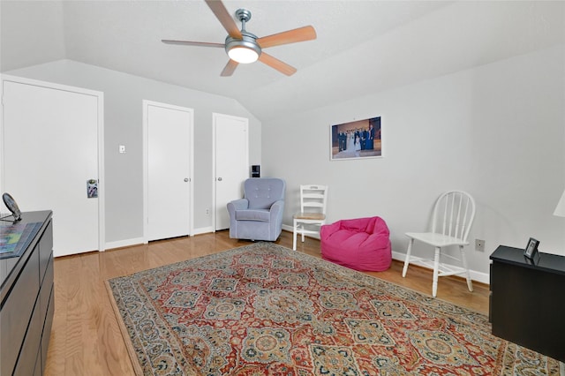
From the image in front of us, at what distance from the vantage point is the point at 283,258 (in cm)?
298

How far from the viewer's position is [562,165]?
1947mm

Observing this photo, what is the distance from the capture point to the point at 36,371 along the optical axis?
105 cm

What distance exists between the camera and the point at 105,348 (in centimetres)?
148

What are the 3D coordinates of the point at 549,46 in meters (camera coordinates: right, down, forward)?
(2.12, -1.13, 1.97)

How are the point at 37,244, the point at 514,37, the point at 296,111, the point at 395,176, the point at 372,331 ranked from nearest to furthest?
the point at 37,244
the point at 372,331
the point at 514,37
the point at 395,176
the point at 296,111

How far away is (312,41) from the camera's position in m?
2.59

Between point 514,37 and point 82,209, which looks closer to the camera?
point 514,37

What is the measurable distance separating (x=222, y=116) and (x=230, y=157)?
0.73 meters

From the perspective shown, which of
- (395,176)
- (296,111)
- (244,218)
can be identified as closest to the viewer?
(395,176)

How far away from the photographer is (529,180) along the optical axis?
2.10 meters

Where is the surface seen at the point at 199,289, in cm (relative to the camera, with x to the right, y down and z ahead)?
(-72, 89, 216)

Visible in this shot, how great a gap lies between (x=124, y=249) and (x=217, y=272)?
1677mm

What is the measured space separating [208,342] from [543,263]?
6.40 ft

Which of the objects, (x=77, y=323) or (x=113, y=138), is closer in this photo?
(x=77, y=323)

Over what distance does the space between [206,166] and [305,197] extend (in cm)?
178

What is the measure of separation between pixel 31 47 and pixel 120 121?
1.09 metres

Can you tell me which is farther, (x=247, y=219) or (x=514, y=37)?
(x=247, y=219)

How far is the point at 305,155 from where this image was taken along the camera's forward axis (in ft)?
13.5

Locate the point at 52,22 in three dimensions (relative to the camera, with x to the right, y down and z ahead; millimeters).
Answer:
(-2071, -1491, 2234)

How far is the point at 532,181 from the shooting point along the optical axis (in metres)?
2.08

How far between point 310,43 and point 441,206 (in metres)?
2.23

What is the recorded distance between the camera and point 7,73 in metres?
2.67
